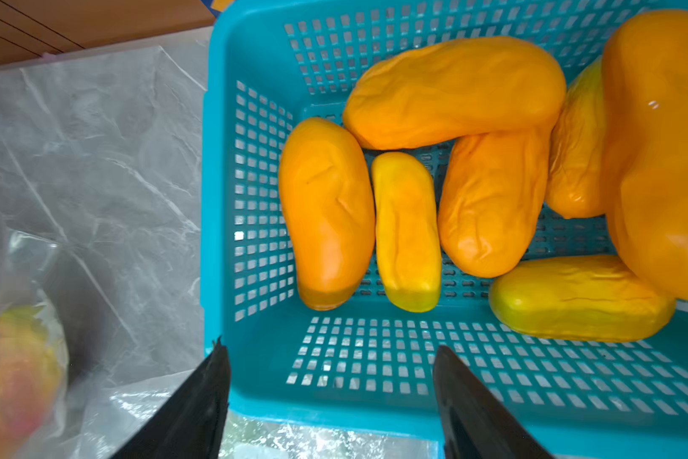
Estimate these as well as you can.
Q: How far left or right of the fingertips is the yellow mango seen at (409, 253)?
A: 0.058 metres right
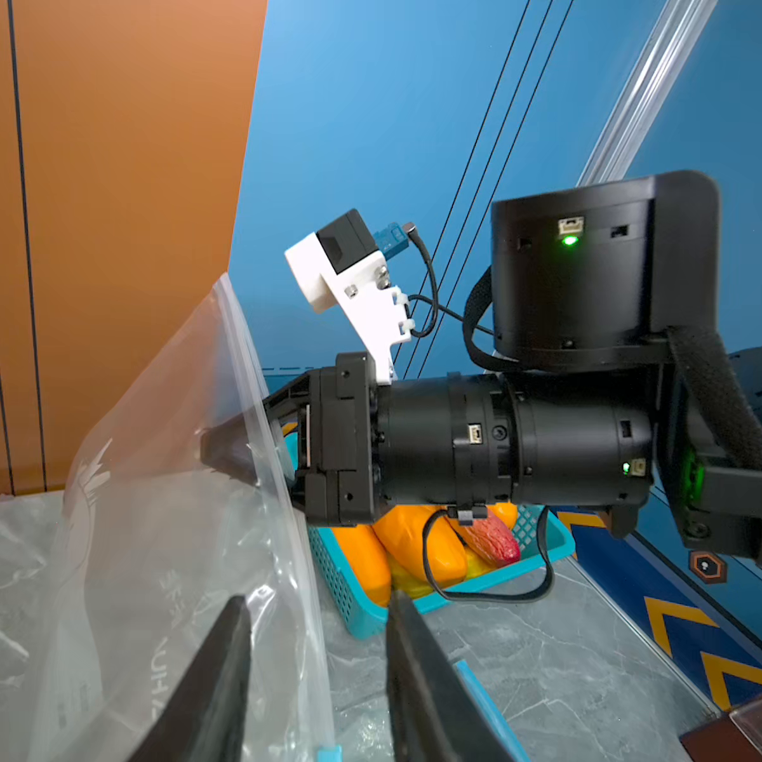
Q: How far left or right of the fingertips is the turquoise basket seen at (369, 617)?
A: 0.048 metres right
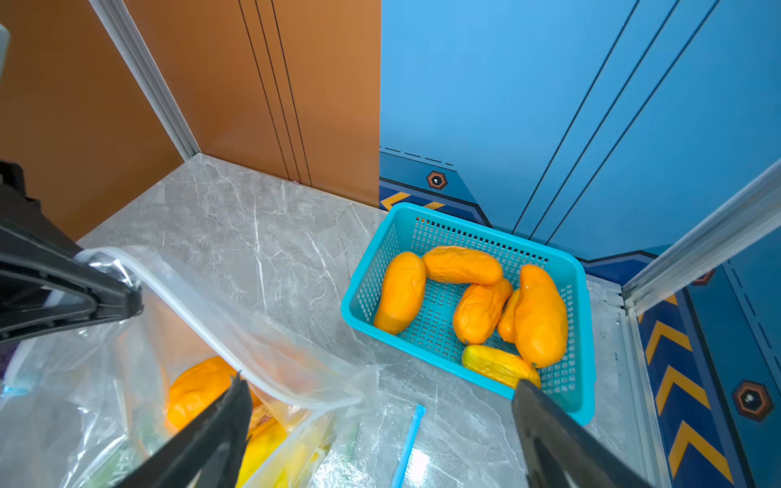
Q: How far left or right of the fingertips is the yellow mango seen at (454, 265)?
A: 0.128 metres right
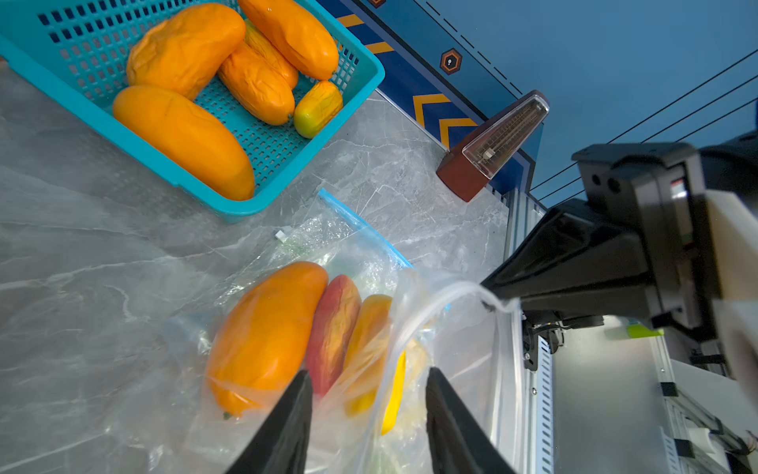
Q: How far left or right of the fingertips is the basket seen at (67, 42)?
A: 0.294 metres left
